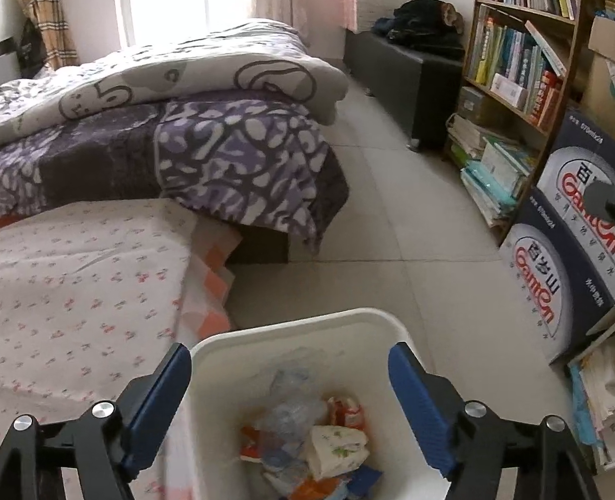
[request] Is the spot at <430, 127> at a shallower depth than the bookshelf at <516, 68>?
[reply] no
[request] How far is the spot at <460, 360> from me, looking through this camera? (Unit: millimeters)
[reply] 548 mm
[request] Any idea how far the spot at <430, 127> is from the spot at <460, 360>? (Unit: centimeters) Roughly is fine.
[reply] 87 cm
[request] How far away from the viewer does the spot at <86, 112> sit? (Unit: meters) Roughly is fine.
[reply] 0.50 m
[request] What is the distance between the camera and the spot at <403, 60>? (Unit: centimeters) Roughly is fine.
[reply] 101 cm
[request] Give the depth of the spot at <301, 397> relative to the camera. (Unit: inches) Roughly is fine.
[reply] 16 in
